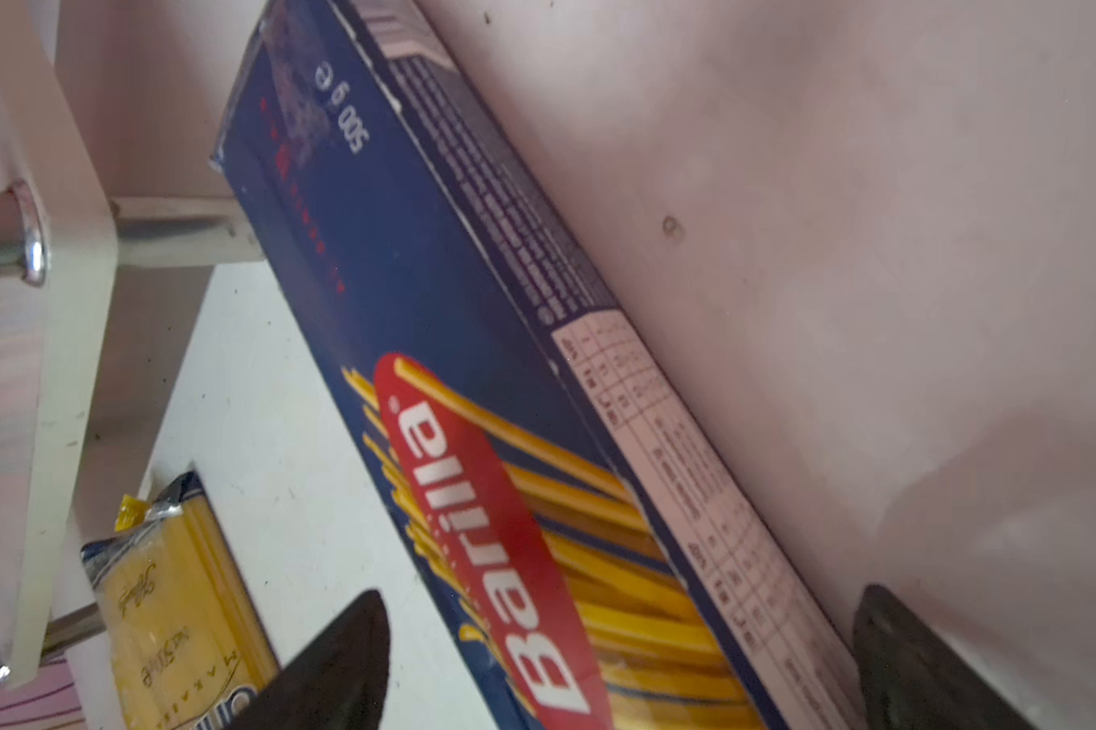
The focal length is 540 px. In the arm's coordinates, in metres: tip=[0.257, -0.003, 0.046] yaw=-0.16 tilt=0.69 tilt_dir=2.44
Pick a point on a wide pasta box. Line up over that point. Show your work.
Wide pasta box: pixel (662, 667)
Going straight down, the gripper lands at: (606, 617)
Gap right in the image ≈ 0.011 m
Gap up in the image ≈ -0.003 m
Image right, in the arm's axes = (cos(yaw), sin(yaw)) = (cos(-0.16), sin(-0.16)) = (0.987, -0.159)
Image up, in the arm's axes = (-sin(yaw), cos(yaw)) = (0.159, 0.987)
Move = gap right × image right + gap up × image up = 0.011 × (0.987, -0.159) + (-0.003) × (0.159, 0.987) = (0.010, -0.005) m
Target = tip + move = (0.257, -0.003) + (0.010, -0.005) = (0.267, -0.008) m
Distance to move = √(0.010² + (-0.005)²) = 0.011 m
Lined up to begin with (within 0.02 m)? 0.011 < 0.02, so yes
